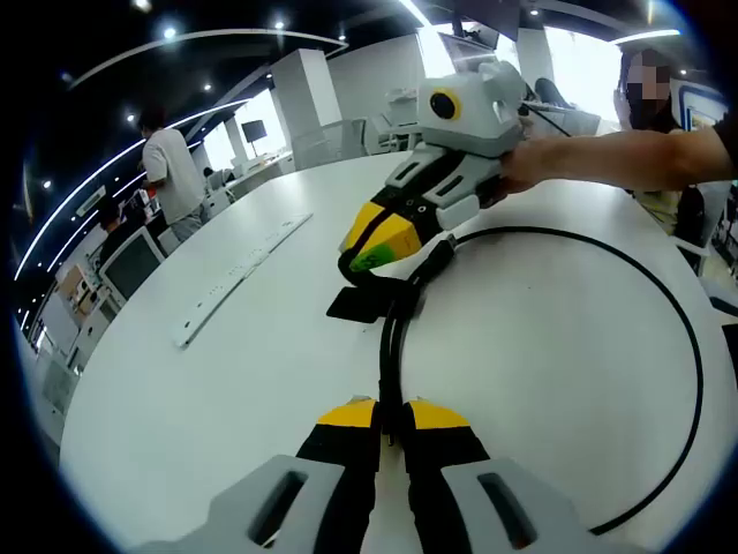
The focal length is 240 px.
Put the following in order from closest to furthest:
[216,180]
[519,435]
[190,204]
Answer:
1. [519,435]
2. [190,204]
3. [216,180]

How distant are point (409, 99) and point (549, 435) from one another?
226.5cm

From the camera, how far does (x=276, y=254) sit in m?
0.306

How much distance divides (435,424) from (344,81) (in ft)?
15.878

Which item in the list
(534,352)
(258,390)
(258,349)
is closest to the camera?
(534,352)

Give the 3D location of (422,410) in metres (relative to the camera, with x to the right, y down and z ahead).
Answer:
(0.015, 0.054, 0.095)

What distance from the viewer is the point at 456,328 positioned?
0.156 meters

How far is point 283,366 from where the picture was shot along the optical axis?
0.161m

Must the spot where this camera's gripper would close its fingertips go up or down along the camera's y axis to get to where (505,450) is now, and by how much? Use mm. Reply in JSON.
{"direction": "down", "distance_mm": 31}

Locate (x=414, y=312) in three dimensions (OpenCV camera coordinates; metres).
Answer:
(0.019, 0.019, 0.176)

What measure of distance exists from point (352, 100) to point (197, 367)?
4.655 metres

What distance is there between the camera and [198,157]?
4.020 m

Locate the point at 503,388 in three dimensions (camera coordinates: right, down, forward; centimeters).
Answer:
(6.4, 5.7, 11.6)

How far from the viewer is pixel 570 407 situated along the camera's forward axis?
0.093m

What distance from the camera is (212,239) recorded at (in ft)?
1.558

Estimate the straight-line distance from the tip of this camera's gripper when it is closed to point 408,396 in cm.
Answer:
1.9

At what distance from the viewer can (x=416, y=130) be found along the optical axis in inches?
68.57

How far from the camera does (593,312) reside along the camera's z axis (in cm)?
13.1

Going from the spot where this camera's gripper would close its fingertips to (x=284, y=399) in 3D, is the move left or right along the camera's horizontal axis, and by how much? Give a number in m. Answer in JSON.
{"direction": "left", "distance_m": 0.067}

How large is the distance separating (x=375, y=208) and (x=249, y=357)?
158 millimetres

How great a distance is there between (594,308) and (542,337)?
56 mm

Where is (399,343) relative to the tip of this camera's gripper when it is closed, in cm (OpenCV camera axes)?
(1.0, -1.3, 3.1)

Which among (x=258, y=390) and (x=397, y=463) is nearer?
(x=397, y=463)

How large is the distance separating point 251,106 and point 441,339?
6031mm

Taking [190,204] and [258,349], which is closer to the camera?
[258,349]

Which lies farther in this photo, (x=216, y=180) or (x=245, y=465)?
(x=216, y=180)

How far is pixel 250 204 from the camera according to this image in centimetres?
62.3
